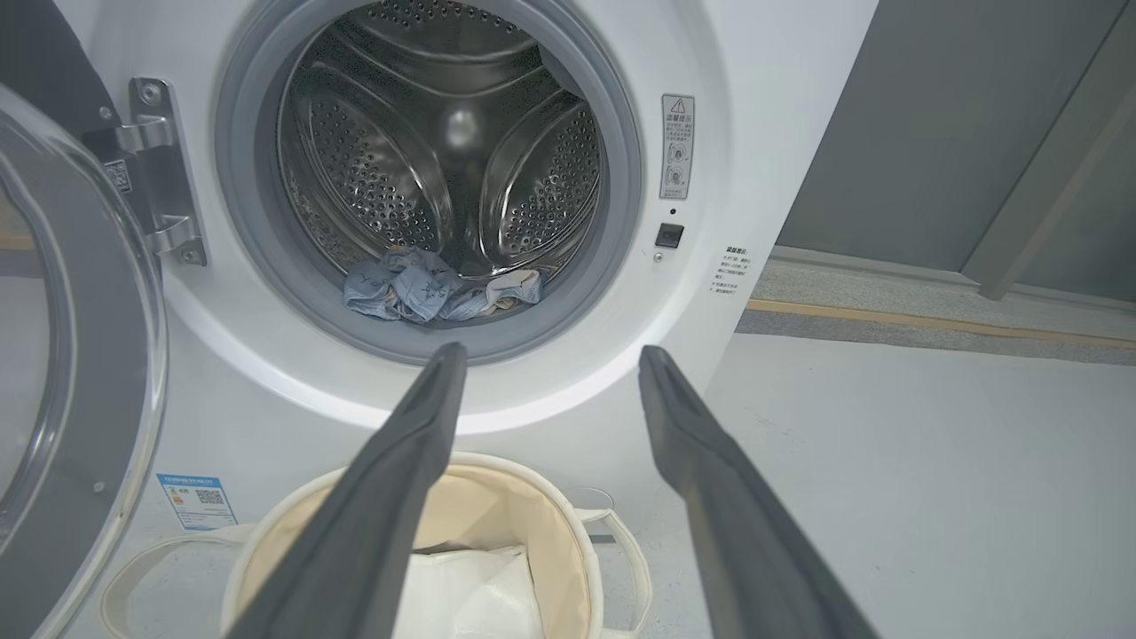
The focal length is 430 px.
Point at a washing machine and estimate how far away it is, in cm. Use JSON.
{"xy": [254, 140], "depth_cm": 31.9}
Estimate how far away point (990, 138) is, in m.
1.543
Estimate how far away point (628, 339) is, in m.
0.471
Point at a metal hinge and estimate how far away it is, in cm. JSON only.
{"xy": [147, 171], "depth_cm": 29.1}
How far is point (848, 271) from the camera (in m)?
1.707
